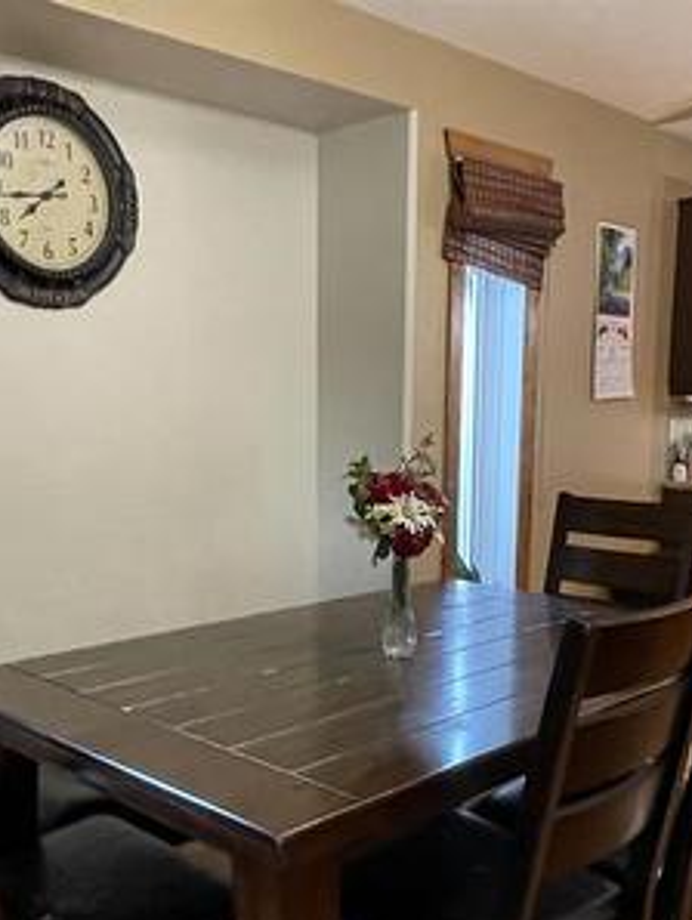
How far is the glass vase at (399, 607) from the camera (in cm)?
206.1
